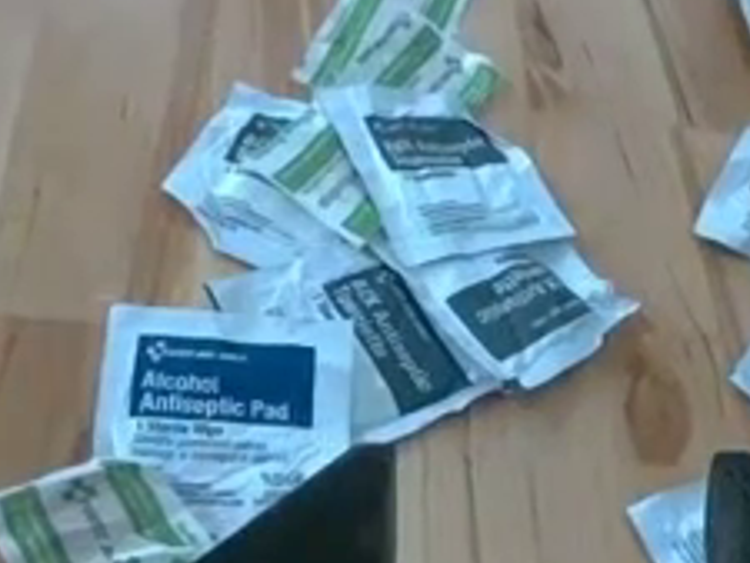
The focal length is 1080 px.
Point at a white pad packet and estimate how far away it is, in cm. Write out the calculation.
Position in the image: (218, 384)
Opposite edges: (98, 416), (348, 434)
Size in pixels = sqrt((348 - 98)**2 + (434 - 416)**2) = 251 px
True size ~ 5.0 cm
Distance from the camera = focal length * true size / size in pixels = 1080 * 5.0 / 251 = 21.5 cm
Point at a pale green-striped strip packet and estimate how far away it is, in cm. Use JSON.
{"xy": [95, 531], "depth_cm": 19.2}
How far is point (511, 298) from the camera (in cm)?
25.9
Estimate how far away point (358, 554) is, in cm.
8.2
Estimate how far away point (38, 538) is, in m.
0.187
